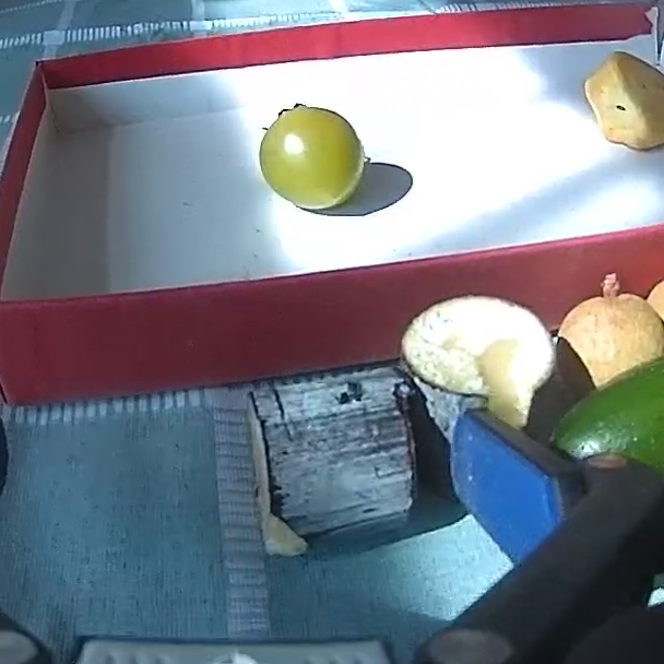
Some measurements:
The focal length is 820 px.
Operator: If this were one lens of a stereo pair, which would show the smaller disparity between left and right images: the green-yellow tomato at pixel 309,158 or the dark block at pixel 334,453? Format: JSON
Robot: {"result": "the green-yellow tomato"}
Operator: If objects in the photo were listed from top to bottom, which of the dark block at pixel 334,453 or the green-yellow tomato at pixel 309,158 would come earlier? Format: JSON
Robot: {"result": "the green-yellow tomato"}
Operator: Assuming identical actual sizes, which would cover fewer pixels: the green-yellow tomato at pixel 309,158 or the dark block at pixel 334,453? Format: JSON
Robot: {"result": "the green-yellow tomato"}
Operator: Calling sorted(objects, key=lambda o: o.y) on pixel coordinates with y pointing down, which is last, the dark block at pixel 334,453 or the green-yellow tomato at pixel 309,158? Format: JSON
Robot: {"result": "the dark block"}
